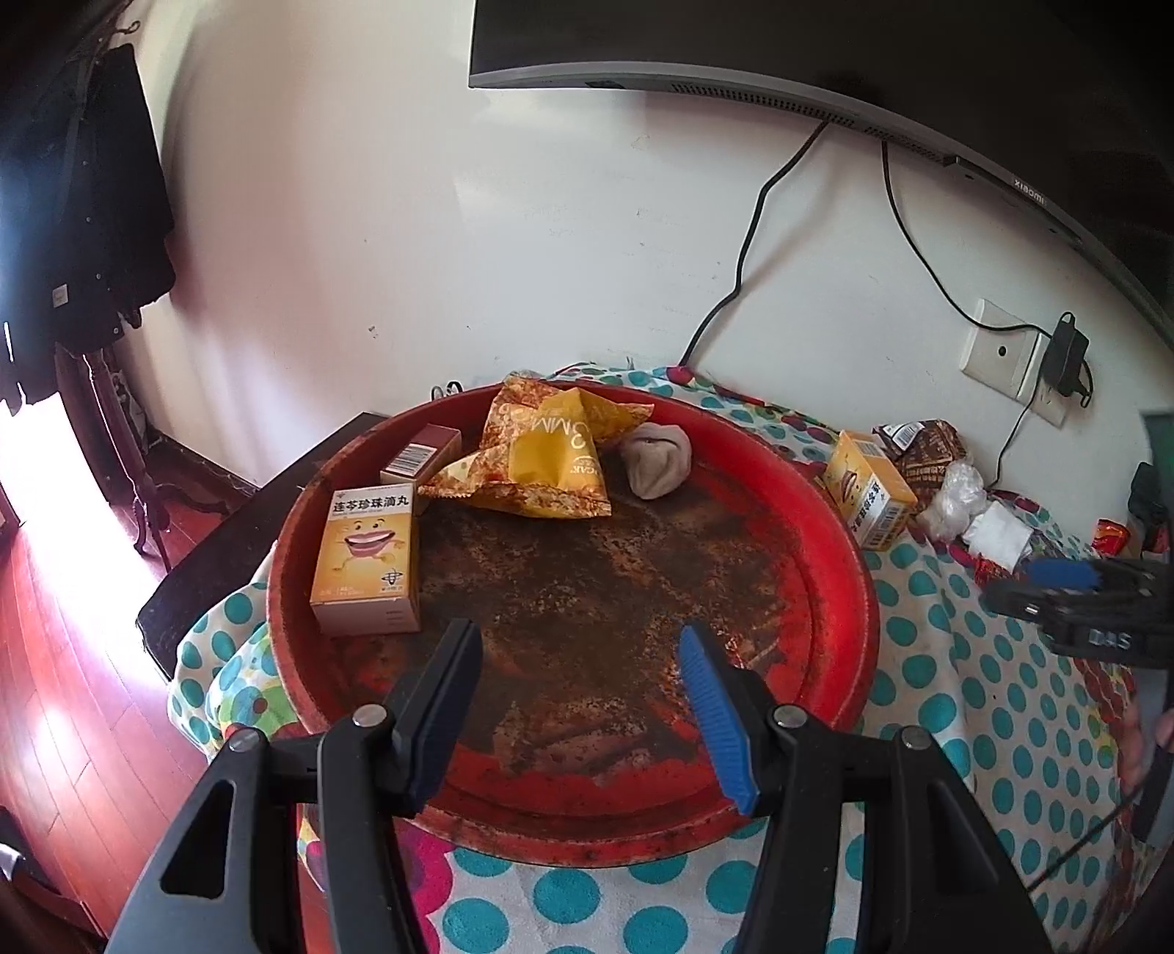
Q1. Going by the photo, to move the yellow medicine box @ (367, 562) to where the yellow snack bag @ (547, 456) is, would you go right or left?
[1] left
[2] right
A1. [2]

Q2. Horizontally in the photo, is the path from the small brown box @ (423, 456) to the round red tray @ (830, 514) to the right or to the left?
[1] left
[2] right
A2. [2]

Q3. camera frame: the location of the brown wrapper @ (929, 448) relative to the round red tray @ (830, 514), as left/right, up/down, forward/back distances?
[1] 17.5 cm left, 6.0 cm down and 8.0 cm forward
[2] 17.5 cm right, 6.0 cm down and 8.0 cm forward
[3] 17.5 cm left, 6.0 cm up and 8.0 cm forward
[4] 17.5 cm right, 6.0 cm up and 8.0 cm forward
A3. [4]

Q4. Would a person carrying the rolled grey sock @ (657, 459) over to the brown wrapper @ (929, 448) have to move it toward the right or the left side of the photo?
[1] right
[2] left
A4. [1]

Q5. Is a gripper opening of 8 cm too small to fit around the rolled grey sock @ (657, 459)?
[1] Yes
[2] No
A5. [2]

Q6. Quick one: is the brown wrapper @ (929, 448) farther from the lens than the yellow medicine box @ (367, 562), or closer?
[1] farther
[2] closer
A6. [1]

